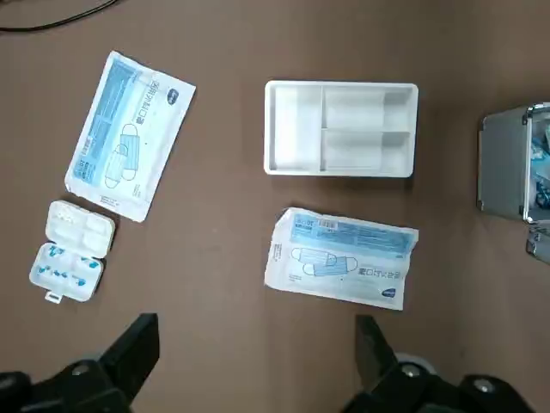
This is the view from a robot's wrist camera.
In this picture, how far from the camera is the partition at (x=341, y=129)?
Approximately 21.5 inches.
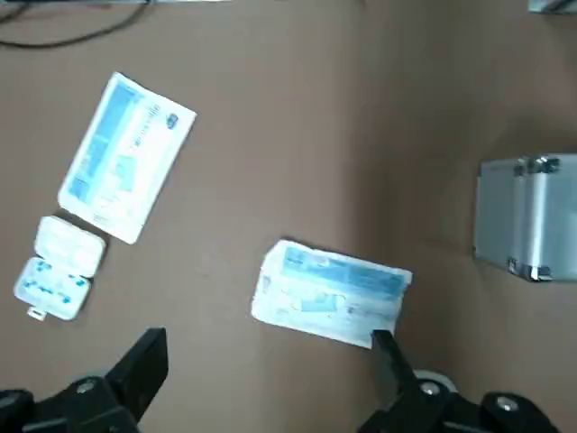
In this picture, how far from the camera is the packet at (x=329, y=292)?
Approximately 22.8 inches.
